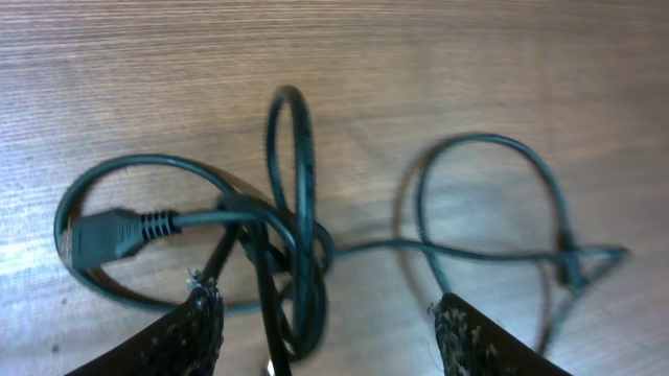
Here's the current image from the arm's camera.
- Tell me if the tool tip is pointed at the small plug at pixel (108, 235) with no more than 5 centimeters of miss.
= no
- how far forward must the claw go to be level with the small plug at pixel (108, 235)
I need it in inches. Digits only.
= 1.4
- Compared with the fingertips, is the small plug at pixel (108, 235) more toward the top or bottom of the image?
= top
